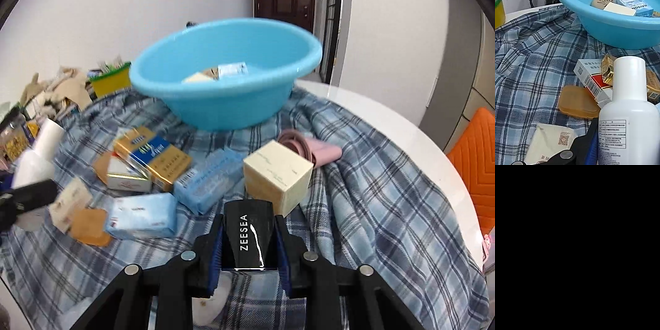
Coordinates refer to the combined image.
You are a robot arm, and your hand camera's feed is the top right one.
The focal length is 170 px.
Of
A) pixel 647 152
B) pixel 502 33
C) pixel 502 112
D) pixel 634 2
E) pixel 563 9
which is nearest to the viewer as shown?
pixel 647 152

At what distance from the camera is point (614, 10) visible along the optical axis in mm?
315

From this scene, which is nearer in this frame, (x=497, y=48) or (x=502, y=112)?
(x=502, y=112)

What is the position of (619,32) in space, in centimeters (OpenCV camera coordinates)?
(6.9, -8.5, 27.5)

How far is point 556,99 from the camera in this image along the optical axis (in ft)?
0.909

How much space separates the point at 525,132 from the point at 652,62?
25.4 centimetres

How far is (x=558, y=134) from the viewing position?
0.209 metres

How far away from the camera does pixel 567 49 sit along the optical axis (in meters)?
0.336

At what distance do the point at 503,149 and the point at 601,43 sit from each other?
0.274 metres

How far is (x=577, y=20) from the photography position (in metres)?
0.411

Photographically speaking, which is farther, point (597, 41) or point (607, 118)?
point (597, 41)

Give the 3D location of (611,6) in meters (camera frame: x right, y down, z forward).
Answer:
(0.063, -0.157, 0.323)

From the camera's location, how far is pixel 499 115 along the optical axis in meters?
0.258

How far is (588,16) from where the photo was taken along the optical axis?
0.767 feet

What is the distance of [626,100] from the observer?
0.332 ft

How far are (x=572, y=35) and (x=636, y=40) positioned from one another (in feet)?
0.467

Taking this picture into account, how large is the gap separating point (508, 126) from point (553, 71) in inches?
4.95
